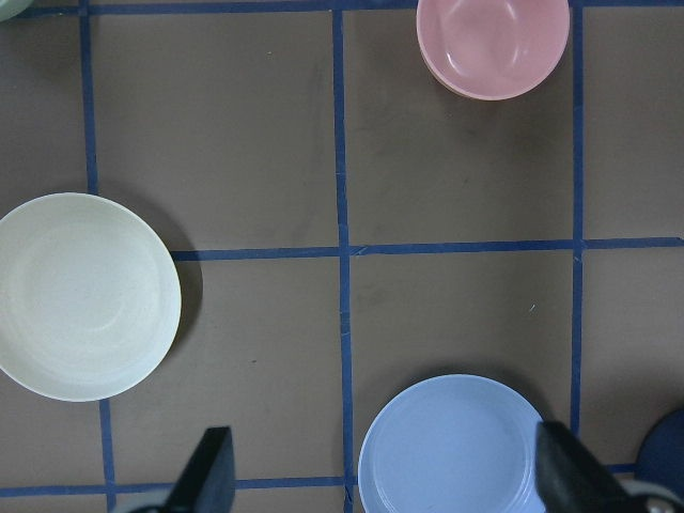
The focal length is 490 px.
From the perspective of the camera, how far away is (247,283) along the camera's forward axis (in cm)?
49.8

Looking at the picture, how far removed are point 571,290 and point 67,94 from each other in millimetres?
540

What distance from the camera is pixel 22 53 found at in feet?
1.560

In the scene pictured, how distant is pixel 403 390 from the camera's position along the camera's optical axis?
1.673 ft

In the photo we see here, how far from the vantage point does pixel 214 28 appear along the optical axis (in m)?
0.479

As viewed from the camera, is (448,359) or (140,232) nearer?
(140,232)

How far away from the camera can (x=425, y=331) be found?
50.7cm

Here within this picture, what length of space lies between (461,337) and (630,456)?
0.226 m

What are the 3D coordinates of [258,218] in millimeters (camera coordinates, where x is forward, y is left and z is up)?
(494, 90, 35)

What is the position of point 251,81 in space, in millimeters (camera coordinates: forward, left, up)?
(484, 95, 168)

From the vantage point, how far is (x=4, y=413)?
1.641 feet

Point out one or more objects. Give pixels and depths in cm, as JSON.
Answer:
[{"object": "blue plate", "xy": [453, 445], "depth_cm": 51.5}]

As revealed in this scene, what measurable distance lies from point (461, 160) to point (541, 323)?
18.7cm

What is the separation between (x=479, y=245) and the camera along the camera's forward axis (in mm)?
503

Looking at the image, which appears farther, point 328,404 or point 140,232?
point 328,404

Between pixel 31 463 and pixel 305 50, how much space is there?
0.503 meters

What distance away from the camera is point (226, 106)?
0.485 meters
